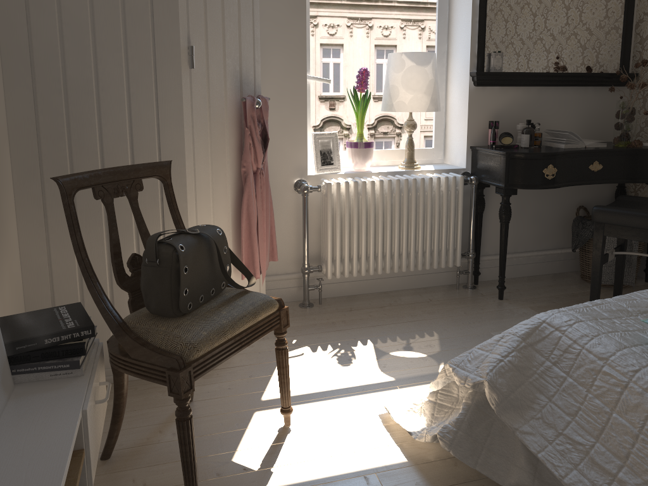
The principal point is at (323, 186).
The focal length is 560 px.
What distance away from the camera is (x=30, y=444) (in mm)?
1100

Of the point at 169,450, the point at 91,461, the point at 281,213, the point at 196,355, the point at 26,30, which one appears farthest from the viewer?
the point at 281,213

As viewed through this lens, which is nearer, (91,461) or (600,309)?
(91,461)

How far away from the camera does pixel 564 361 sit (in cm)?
148

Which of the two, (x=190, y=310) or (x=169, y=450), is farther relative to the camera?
(x=169, y=450)

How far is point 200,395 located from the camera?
2115mm

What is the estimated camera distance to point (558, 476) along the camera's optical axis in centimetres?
130

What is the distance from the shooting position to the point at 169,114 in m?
2.12

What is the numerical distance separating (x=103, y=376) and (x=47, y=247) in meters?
0.74

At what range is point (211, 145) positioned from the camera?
7.53 ft

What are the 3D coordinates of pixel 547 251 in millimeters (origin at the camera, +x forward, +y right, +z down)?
(3479, 1394, 404)

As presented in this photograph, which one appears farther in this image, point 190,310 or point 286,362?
point 286,362

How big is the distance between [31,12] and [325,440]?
5.80ft

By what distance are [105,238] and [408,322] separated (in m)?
1.49

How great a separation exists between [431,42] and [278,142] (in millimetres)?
1164

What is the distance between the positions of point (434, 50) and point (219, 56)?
155 centimetres

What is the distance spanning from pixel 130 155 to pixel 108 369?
2.80 ft

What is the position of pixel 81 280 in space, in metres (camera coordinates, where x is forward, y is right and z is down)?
(2.13, -0.93, 0.36)

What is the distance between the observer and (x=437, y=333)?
2648 millimetres

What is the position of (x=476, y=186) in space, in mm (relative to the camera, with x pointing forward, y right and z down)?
(3196, 875, 1)

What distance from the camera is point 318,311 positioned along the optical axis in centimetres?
293

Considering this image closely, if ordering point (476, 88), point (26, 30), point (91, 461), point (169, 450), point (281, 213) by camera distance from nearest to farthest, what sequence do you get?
point (91, 461)
point (169, 450)
point (26, 30)
point (281, 213)
point (476, 88)

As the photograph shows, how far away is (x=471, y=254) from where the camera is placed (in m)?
3.21
